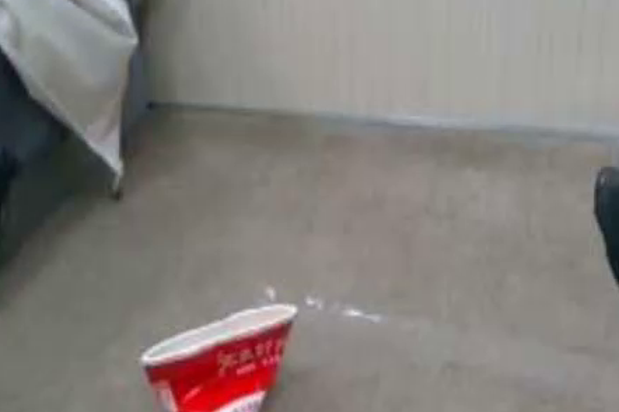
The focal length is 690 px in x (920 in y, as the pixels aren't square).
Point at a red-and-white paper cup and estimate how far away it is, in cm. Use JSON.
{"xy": [213, 373], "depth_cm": 69.5}
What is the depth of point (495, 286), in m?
0.818
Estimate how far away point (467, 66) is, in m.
1.090
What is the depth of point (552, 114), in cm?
106.5
